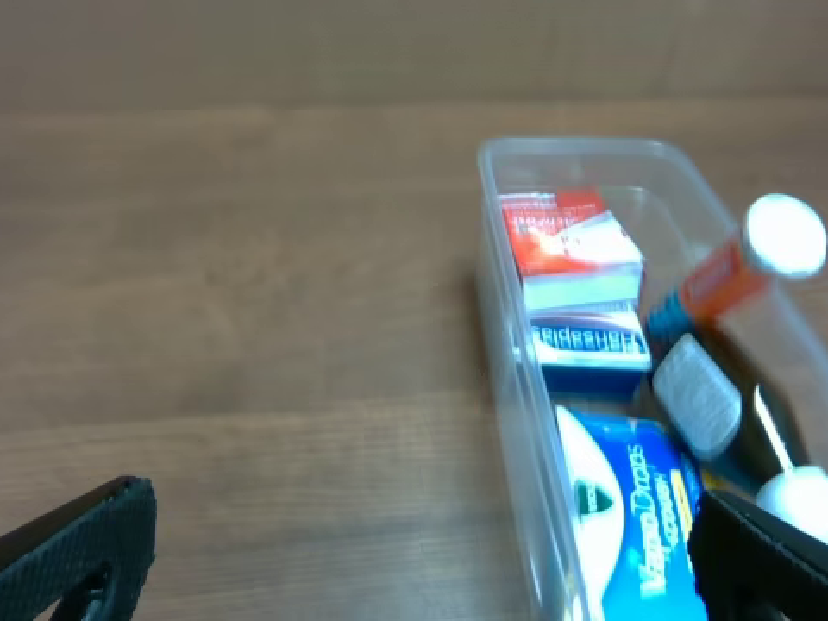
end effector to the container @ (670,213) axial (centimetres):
27.6
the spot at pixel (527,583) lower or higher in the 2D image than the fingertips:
lower
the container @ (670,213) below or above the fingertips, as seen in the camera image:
above
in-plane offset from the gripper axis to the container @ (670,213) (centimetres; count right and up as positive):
(+15.7, -2.7)
